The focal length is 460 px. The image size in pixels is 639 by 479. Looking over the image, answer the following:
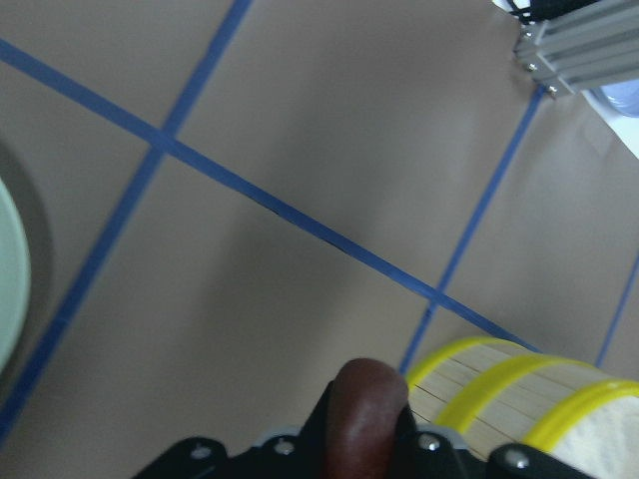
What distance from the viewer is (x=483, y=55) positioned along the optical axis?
39.6cm

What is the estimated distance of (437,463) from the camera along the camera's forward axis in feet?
0.34

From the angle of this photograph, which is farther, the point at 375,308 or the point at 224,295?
the point at 375,308

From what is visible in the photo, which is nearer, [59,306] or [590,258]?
[59,306]

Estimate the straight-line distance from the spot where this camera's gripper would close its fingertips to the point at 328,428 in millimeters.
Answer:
33

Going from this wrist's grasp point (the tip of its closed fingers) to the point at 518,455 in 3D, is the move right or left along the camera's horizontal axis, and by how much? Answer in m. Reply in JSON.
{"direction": "right", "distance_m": 0.033}

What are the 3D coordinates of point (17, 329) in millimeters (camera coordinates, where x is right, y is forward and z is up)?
(-171, 257, -51)

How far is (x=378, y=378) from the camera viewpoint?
0.466 ft

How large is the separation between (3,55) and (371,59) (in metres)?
0.23

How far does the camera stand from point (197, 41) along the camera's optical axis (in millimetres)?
285

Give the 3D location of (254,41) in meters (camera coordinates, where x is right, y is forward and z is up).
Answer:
(-0.046, 0.302, 0.129)

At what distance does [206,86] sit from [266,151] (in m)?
0.06

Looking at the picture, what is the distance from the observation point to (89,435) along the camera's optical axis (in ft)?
0.93

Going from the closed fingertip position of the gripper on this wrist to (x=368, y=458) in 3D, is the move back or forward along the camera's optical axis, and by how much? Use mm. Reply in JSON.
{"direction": "back", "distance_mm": 36}

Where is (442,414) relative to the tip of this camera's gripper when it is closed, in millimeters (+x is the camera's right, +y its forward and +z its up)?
(68, 151, -60)

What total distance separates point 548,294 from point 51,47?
47.2 centimetres

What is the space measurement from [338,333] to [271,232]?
10.0 cm

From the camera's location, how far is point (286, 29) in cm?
31.1

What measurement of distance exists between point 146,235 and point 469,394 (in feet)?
0.78

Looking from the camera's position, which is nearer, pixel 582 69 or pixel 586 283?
pixel 582 69

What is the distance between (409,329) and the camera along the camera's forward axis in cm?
39.3

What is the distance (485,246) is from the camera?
42.6 cm

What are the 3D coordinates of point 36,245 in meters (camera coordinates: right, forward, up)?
(-0.160, 0.257, -0.004)

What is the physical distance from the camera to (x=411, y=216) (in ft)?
1.25

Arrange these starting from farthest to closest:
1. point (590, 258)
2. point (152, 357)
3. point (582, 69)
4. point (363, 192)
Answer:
point (590, 258)
point (582, 69)
point (363, 192)
point (152, 357)

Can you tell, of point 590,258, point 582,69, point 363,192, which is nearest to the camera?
point 363,192

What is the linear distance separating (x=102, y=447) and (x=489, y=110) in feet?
1.29
